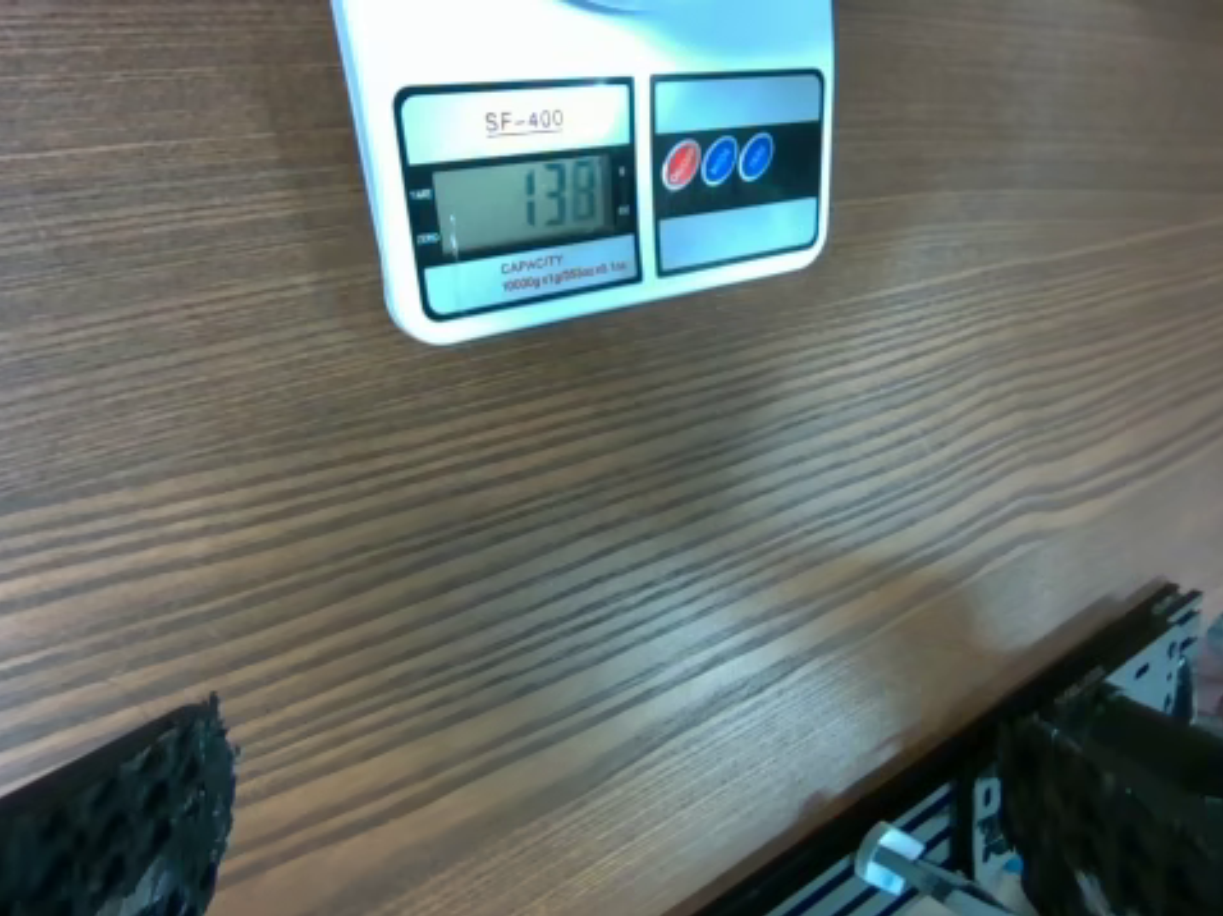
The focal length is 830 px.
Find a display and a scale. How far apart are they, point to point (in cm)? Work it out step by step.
Display: pixel (512, 203), depth ≈ 21.2 cm
Scale: pixel (597, 131), depth ≈ 21.9 cm
Offset in the image plane ≈ 3.0 cm
Depth offset = 21.9 - 21.2 = 0.7 cm
Straight-line distance = √(offset in the image plane² + depth offset²) = √(3.0² + 0.7²) = 3.1 cm
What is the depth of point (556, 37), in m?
0.205
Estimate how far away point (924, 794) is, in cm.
39.1
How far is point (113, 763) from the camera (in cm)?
7.5
